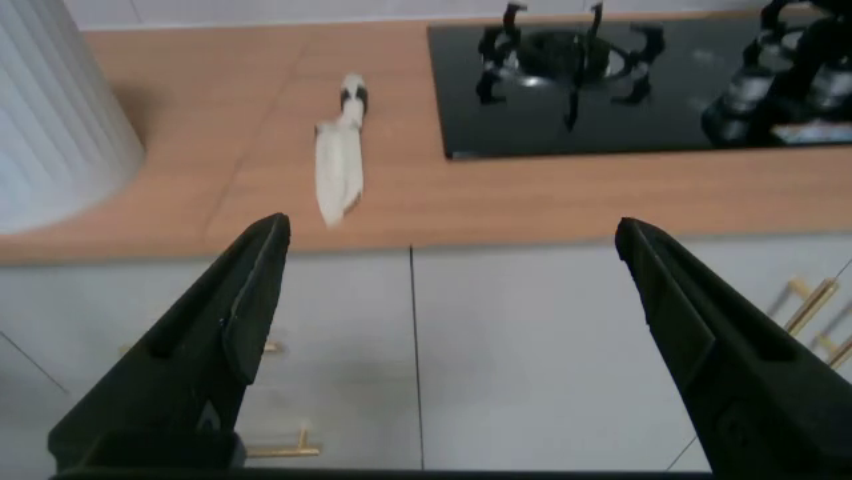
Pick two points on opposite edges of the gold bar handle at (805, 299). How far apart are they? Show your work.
Real span ≈ 3.9 cm
Endpoints: (788, 285), (818, 311)
Span in the image = √((818 − 788)² + (311 − 285)²) = 40 px
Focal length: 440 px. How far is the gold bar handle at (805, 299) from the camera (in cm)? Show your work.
Depth = focal length × real span ÷ span in the image = 440 × 3.9 ÷ 40 = 42.9 cm
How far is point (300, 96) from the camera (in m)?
0.515
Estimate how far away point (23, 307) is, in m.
0.375
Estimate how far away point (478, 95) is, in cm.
49.7
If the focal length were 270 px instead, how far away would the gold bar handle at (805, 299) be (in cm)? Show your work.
Depth = focal length × real span ÷ span in the image = 270 × 3.9 ÷ 40 = 26.3 cm
